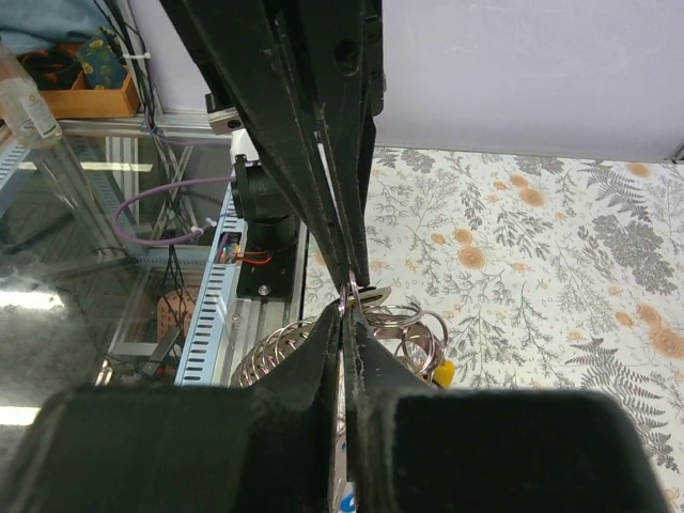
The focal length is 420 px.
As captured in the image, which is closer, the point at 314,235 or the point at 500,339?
the point at 314,235

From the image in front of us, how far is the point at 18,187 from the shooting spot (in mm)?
630

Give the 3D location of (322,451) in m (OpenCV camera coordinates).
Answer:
(-0.003, 0.025, 0.054)

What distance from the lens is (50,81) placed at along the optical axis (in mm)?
692

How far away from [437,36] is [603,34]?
259mm

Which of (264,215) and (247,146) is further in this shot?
(264,215)

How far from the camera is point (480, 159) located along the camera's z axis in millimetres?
731

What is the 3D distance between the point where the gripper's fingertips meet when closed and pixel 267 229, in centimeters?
39.6

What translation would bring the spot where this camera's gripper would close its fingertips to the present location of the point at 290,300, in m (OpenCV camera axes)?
(-0.070, 0.032, 0.384)

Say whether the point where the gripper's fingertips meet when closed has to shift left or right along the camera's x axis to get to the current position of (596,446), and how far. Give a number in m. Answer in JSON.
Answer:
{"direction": "right", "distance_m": 0.020}

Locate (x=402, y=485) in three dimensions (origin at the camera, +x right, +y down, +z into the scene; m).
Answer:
(0.004, 0.016, 0.030)

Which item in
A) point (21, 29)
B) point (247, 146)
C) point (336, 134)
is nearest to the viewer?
point (336, 134)

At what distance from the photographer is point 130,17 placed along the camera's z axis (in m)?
0.629

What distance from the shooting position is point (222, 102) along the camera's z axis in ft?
0.580

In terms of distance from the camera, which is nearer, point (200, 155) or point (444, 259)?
point (444, 259)

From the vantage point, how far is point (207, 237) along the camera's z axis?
589 millimetres

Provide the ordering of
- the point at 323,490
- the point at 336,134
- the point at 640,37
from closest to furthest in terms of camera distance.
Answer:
the point at 323,490 → the point at 336,134 → the point at 640,37

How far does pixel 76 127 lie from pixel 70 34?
0.650 feet

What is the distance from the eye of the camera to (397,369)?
88 millimetres

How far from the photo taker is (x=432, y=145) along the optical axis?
812 millimetres

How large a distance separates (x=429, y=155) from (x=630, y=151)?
42.6 centimetres

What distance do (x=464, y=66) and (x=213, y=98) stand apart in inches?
24.79

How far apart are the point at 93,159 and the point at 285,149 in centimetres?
68.6

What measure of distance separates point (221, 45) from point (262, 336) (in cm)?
41.6

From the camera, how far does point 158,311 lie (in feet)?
1.680

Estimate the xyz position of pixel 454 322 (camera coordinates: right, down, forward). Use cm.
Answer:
(13.7, 7.7, 52.6)

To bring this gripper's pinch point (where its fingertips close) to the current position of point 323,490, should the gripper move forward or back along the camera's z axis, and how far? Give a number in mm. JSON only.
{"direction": "back", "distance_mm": 82}
